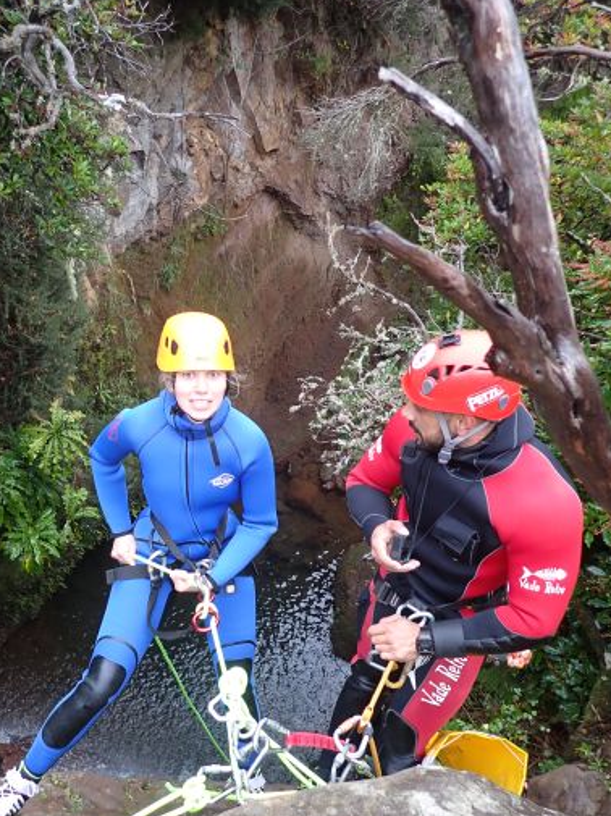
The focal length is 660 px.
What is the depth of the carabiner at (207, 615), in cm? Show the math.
Edge pixels: (203, 600), (203, 634)
Real size ≈ 15.3 cm
Apparent size = 634 - 600 = 34 px
Depth = focal length * real size / apparent size = 660 * 15.3 / 34 = 297.0 cm
